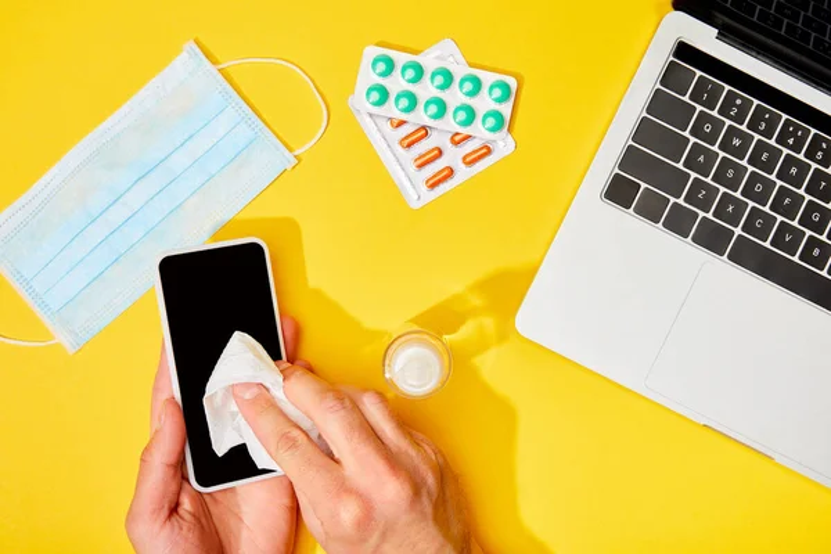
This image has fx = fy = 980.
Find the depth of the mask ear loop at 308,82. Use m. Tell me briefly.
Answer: Close to 0.603 m.
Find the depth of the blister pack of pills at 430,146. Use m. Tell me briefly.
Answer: Close to 0.605 m.
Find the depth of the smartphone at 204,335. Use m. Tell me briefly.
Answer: Close to 0.581 m.
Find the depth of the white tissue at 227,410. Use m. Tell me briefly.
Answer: Close to 0.572 m.
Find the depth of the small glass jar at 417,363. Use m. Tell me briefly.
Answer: Close to 0.591 m.
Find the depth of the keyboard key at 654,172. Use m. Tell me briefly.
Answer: Close to 0.580 m.
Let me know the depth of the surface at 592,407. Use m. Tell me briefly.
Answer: It's 0.607 m away.
